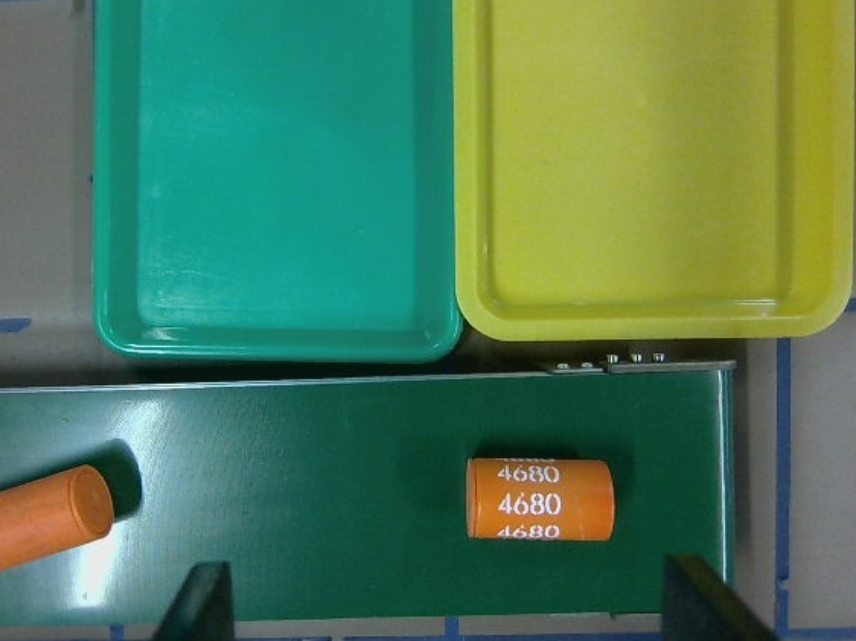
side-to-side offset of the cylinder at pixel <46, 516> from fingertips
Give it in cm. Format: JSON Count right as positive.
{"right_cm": -21.8}
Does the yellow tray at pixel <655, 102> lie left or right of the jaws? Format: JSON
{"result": "right"}
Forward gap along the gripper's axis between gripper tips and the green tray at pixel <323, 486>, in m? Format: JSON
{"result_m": 0.277}
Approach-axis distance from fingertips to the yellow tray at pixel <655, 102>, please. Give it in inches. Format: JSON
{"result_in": 13.9}
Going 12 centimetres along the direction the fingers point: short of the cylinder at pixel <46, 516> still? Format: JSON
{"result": true}
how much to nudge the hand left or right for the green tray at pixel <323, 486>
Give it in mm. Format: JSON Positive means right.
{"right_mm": -55}
